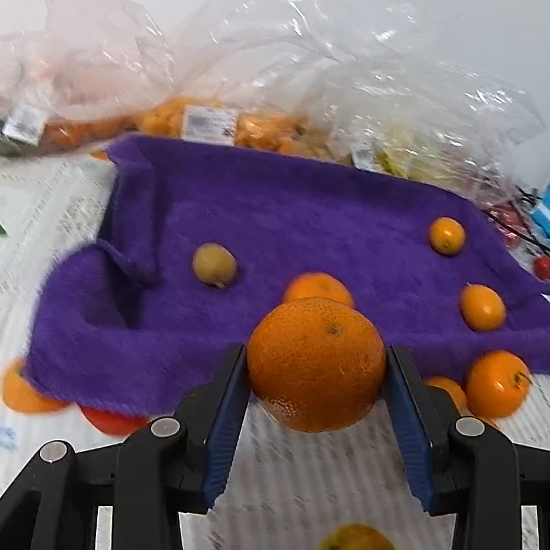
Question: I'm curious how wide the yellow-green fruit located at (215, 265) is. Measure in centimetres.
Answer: I'd estimate 3.0 cm.

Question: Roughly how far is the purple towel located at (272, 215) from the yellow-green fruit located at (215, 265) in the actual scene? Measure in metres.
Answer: My estimate is 0.103 m.

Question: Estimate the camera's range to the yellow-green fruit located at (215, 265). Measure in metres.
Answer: The camera is 0.221 m from the yellow-green fruit located at (215, 265).

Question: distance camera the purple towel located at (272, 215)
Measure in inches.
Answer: Approximately 12.4 in.

